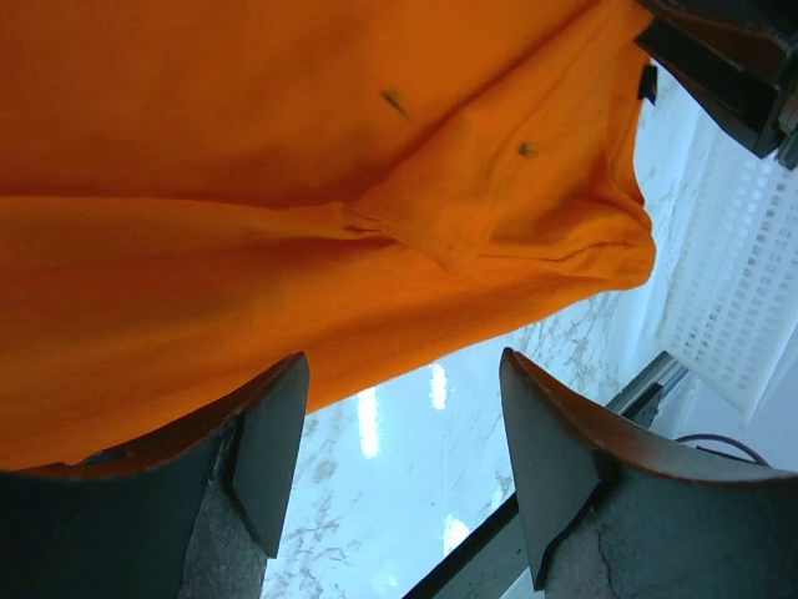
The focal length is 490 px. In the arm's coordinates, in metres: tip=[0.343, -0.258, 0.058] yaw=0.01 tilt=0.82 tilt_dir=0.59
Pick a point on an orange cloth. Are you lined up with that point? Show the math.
Orange cloth: pixel (369, 186)
Where the gripper would land, going straight down: (322, 313)
Gap right in the picture ≈ 0.023 m
Gap up in the picture ≈ 0.042 m
Picture right, in the arm's axes = (cos(yaw), sin(yaw)) = (cos(0.01), sin(0.01)) = (1.000, 0.010)
Picture up, in the arm's axes = (-sin(yaw), cos(yaw)) = (-0.010, 1.000)
Move = gap right × picture right + gap up × picture up = 0.023 × (1.000, 0.010) + 0.042 × (-0.010, 1.000) = (0.023, 0.042) m
Goal = tip + move = (0.343, -0.258) + (0.023, 0.042) = (0.366, -0.216) m
Distance to move = √(0.023² + 0.042²) = 0.048 m
Lined up (within 0.02 m)? 0.048 ≥ 0.02, so no
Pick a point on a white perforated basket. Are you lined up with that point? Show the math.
White perforated basket: pixel (730, 318)
Where the gripper would land, going straight down: (322, 313)
Gap right in the picture ≈ 0.382 m
Gap up in the picture ≈ -0.125 m
Picture right, in the arm's axes = (cos(yaw), sin(yaw)) = (cos(0.01), sin(0.01)) = (1.000, 0.010)
Picture up, in the arm's axes = (-sin(yaw), cos(yaw)) = (-0.010, 1.000)
Move = gap right × picture right + gap up × picture up = 0.382 × (1.000, 0.010) + (-0.125) × (-0.010, 1.000) = (0.383, -0.121) m
Goal = tip + move = (0.343, -0.258) + (0.383, -0.121) = (0.726, -0.379) m
Distance to move = √(0.383² + (-0.121)²) = 0.402 m
Lined up (within 0.02 m)? 0.402 ≥ 0.02, so no
